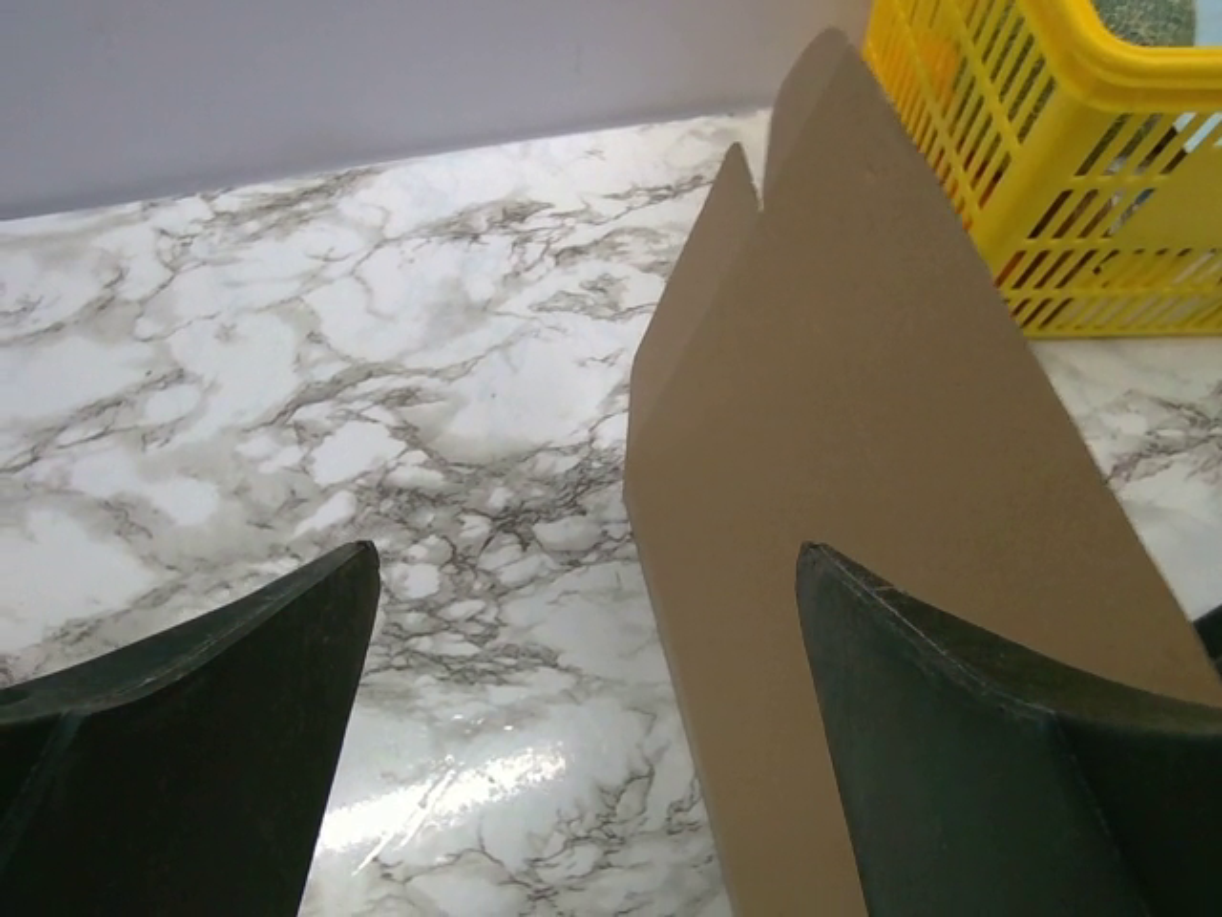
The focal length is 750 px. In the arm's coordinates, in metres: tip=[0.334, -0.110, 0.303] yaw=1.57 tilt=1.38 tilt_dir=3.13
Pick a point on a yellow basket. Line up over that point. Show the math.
Yellow basket: at (1072, 142)
Spot straight below the gripper: (574, 761)
Gap right in the picture ≈ 0.229 m
Gap up in the picture ≈ 0.250 m
Picture right, in the arm's axes = (cos(yaw), sin(yaw)) = (cos(1.57), sin(1.57)) = (0.001, 1.000)
Picture up, in the arm's axes = (-sin(yaw), cos(yaw)) = (-1.000, 0.001)
Move = gap right · picture right + gap up · picture up = 0.229 · (0.001, 1.000) + 0.250 · (-1.000, 0.001) = (-0.250, 0.229) m
New position = tip + move = (0.334, -0.110) + (-0.250, 0.229) = (0.084, 0.119) m
Distance to move = √((-0.250)² + 0.229²) = 0.339 m
Already lined up (within 0.02 m)? 0.339 ≥ 0.02, so no
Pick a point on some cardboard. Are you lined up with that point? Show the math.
Cardboard: at (842, 390)
Spot straight below the gripper: (574, 761)
Gap right in the picture ≈ 0.078 m
Gap up in the picture ≈ 0.075 m
Picture right, in the arm's axes = (cos(yaw), sin(yaw)) = (cos(1.57), sin(1.57)) = (0.001, 1.000)
Picture up, in the arm's axes = (-sin(yaw), cos(yaw)) = (-1.000, 0.001)
Move = gap right · picture right + gap up · picture up = 0.078 · (0.001, 1.000) + 0.075 · (-1.000, 0.001) = (-0.075, 0.078) m
New position = tip + move = (0.334, -0.110) + (-0.075, 0.078) = (0.259, -0.032) m
Distance to move = √((-0.075)² + 0.078²) = 0.108 m
Lined up (within 0.02 m)? 0.108 ≥ 0.02, so no
